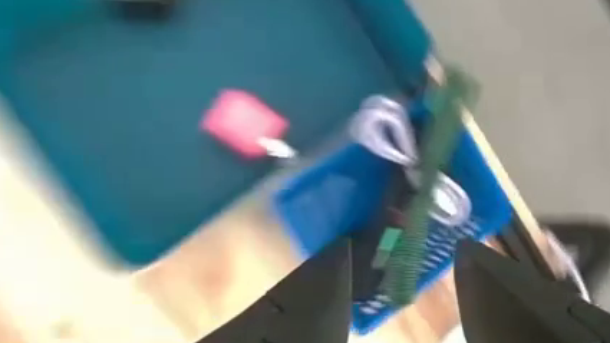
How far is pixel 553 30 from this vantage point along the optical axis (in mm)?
1440

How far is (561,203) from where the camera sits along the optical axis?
4.537 ft

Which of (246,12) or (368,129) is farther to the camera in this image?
(246,12)

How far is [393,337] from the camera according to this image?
36.1 cm

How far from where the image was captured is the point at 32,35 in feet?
1.070

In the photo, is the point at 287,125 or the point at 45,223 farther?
the point at 287,125

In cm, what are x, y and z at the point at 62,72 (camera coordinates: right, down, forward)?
(-15.9, -6.5, 32.9)

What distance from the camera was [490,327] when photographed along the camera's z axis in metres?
0.081

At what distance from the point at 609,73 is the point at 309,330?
1.796 metres

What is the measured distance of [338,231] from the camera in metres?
0.351

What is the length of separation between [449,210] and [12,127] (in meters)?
0.291

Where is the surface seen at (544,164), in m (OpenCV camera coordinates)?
(0.749, -0.022, 1.380)

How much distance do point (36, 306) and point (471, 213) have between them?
0.984ft

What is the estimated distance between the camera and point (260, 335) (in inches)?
2.48

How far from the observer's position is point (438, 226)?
33.1 cm

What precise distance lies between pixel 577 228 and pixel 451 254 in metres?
0.159
